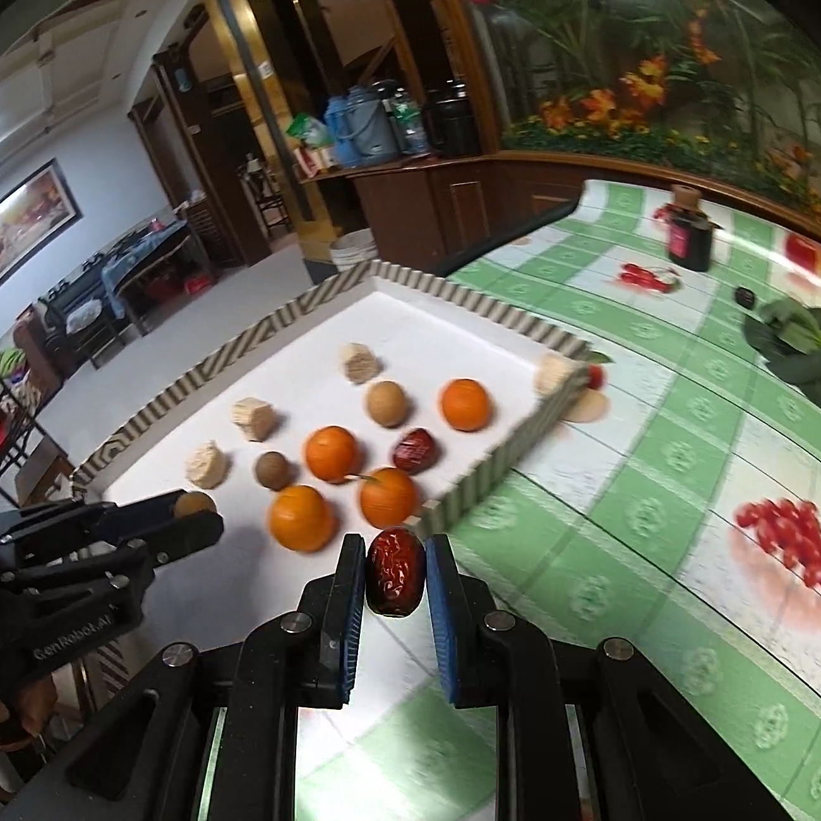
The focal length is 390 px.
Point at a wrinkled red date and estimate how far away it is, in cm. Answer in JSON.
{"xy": [396, 572], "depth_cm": 10.6}
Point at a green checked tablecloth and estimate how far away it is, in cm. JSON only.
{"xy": [669, 455], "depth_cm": 18.1}
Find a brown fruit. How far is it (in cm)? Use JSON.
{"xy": [194, 504], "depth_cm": 17.6}
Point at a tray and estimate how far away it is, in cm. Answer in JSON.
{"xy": [284, 341], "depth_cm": 32.1}
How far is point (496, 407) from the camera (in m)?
0.234
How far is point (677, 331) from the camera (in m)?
0.241
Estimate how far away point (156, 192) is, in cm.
326.8
